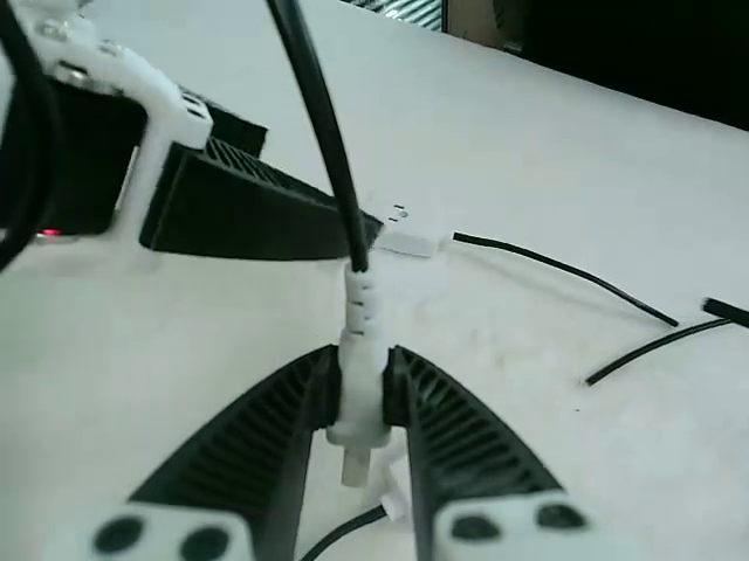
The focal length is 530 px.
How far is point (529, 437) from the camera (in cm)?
24.5
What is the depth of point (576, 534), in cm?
7.2
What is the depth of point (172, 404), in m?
0.26
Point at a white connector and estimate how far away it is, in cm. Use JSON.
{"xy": [359, 429], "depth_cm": 13.1}
